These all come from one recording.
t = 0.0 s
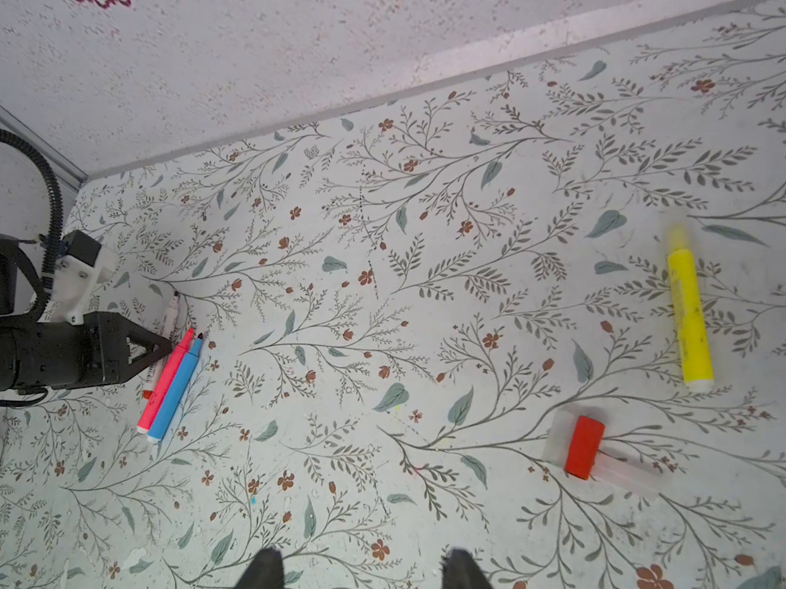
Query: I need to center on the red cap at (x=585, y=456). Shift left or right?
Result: right
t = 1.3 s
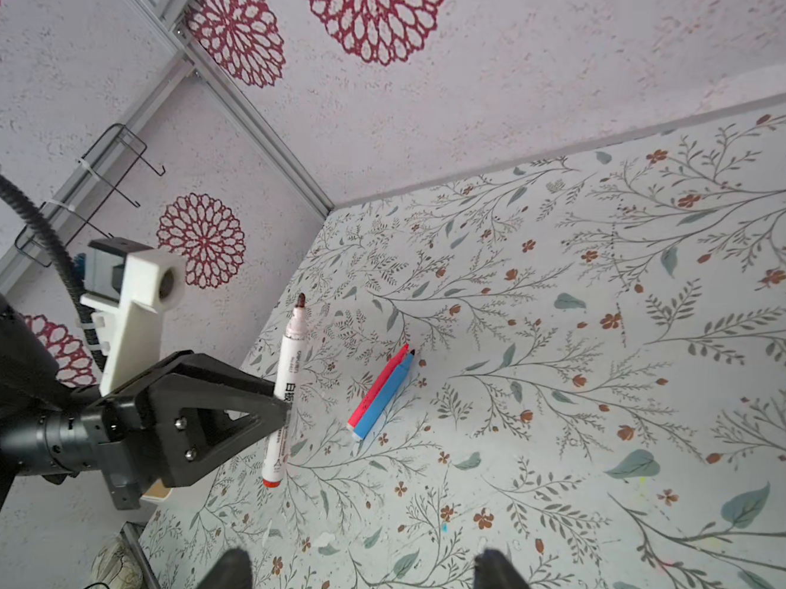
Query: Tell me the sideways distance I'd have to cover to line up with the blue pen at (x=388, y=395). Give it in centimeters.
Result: right: 3.4 cm
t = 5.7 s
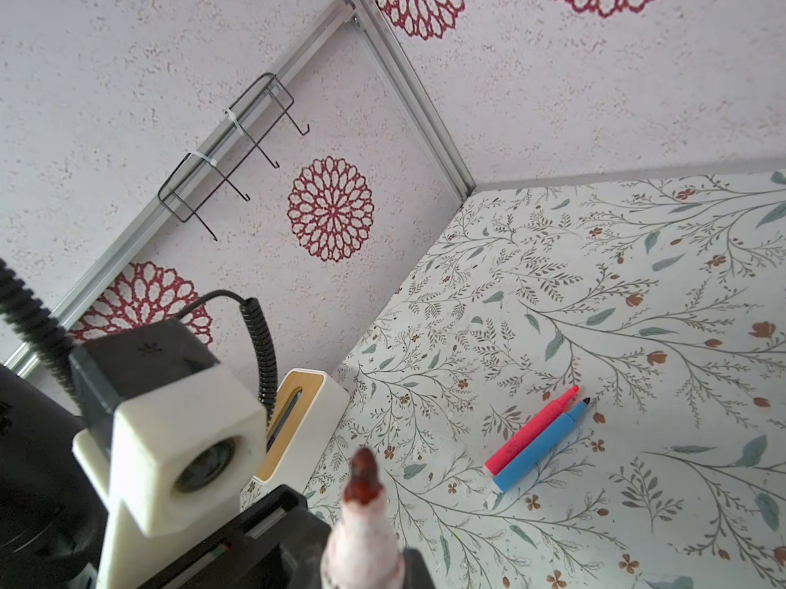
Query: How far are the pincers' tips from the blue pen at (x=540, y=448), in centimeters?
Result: 33.7 cm
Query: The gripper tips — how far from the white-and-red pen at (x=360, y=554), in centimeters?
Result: 3.5 cm
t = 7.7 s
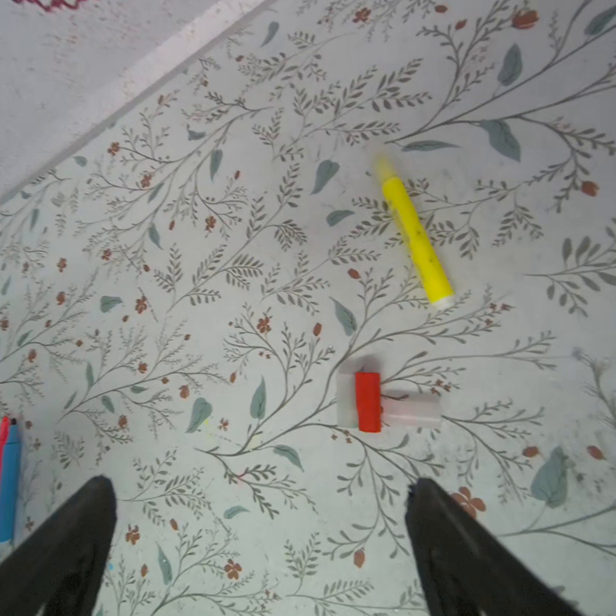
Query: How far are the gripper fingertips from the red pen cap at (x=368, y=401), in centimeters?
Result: 16.5 cm
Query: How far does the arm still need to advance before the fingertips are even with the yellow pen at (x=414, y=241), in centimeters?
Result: 17.5 cm
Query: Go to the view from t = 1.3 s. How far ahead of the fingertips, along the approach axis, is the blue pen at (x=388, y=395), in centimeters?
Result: 33.7 cm
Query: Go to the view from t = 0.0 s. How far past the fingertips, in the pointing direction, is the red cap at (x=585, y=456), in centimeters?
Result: 14.6 cm
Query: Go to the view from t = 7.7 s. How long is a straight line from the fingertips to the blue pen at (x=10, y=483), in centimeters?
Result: 42.5 cm
